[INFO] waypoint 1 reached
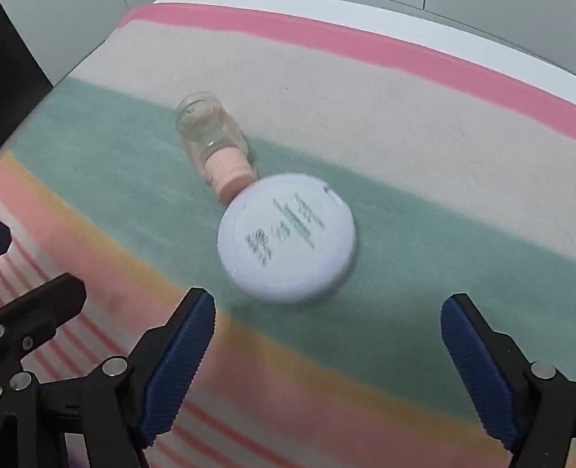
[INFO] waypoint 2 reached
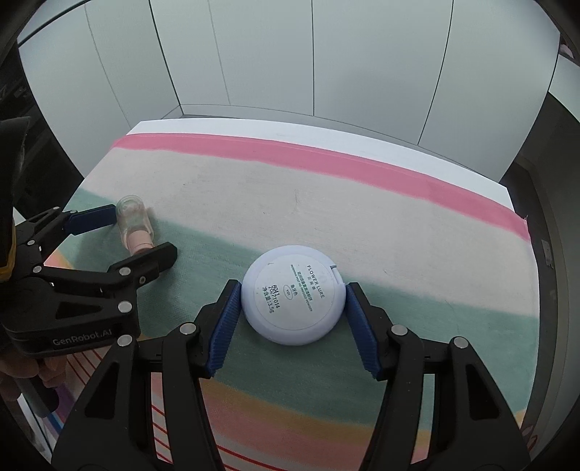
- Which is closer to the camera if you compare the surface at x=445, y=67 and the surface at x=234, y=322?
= surface at x=234, y=322
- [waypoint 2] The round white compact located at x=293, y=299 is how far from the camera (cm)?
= 10.6
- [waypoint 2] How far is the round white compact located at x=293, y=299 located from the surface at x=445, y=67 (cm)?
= 85.1
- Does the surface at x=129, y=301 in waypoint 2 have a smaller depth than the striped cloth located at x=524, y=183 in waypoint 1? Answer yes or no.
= Yes.
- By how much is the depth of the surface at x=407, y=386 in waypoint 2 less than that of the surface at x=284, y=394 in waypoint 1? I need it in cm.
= 8.4
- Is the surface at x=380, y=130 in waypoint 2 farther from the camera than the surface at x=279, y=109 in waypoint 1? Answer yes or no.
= Yes.
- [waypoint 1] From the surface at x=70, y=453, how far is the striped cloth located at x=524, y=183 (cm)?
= 26.4
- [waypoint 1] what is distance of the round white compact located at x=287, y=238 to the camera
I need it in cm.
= 13.8
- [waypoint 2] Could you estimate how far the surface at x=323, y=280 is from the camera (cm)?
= 11.1
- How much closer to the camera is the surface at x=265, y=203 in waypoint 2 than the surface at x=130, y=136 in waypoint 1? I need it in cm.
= 3.6
